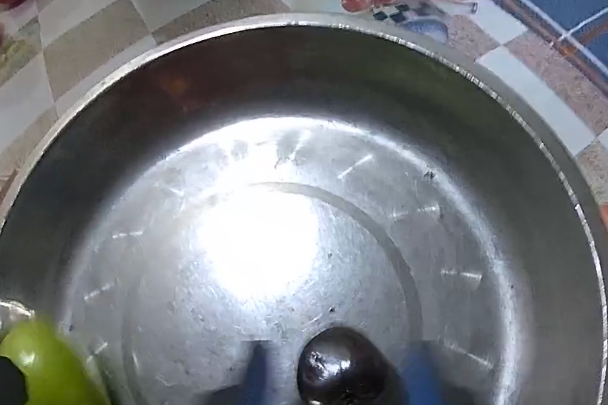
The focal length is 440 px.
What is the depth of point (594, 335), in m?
0.111
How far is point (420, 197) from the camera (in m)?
0.159
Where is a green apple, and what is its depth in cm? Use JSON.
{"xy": [51, 393], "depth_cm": 11.4}
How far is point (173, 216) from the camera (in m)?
0.168
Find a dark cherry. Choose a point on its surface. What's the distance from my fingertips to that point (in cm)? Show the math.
Where the fingertips would meet: at (340, 361), depth ≈ 12.9 cm
Dark cherry: at (342, 368), depth ≈ 12.2 cm
Ahead = object depth − fingertip depth = 12.2 − 12.9 = -0.7 cm
Right of the fingertips ≈ 0.1 cm
Down from the fingertips ≈ 0.0 cm
Distance = √(ahead² + right² + down²) = √((-0.7)² + 0.1² + 0.0²) = 0.7 cm
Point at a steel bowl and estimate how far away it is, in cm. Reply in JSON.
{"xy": [583, 197], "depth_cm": 12.0}
